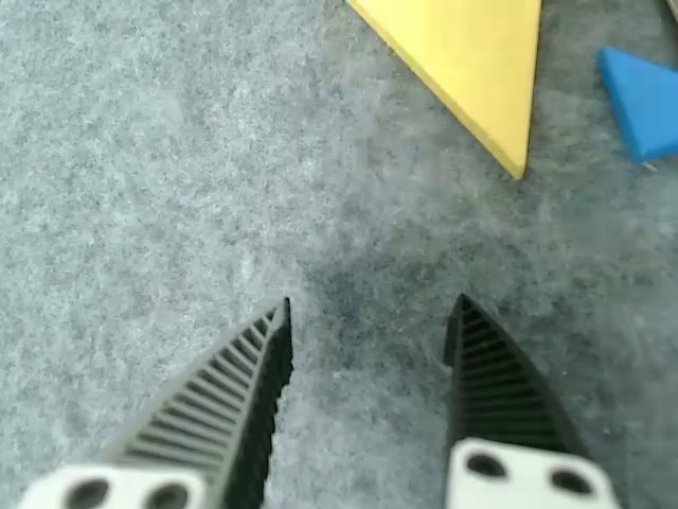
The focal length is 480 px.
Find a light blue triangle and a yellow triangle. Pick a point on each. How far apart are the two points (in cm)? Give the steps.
Light blue triangle: at (641, 101), depth ≈ 11.8 cm
Yellow triangle: at (466, 52), depth ≈ 13.1 cm
Offset across the image ≈ 4.3 cm
Depth offset = 13.1 - 11.8 = 1.3 cm
Straight-line distance = √(offset across the image² + depth offset²) = √(4.3² + 1.3²) = 4.5 cm
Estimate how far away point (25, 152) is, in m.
0.178
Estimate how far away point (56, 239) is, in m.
0.167
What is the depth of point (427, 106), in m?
0.138
